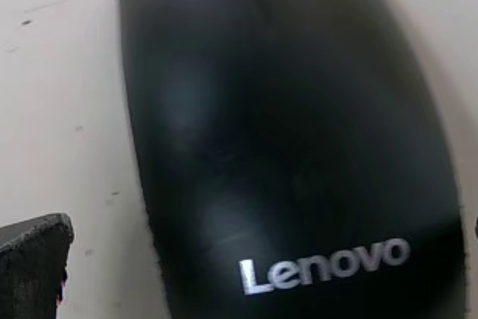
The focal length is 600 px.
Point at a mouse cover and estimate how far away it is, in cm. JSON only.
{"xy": [293, 178], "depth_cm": 9.7}
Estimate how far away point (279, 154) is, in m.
0.10
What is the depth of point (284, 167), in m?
0.10
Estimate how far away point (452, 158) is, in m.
0.12
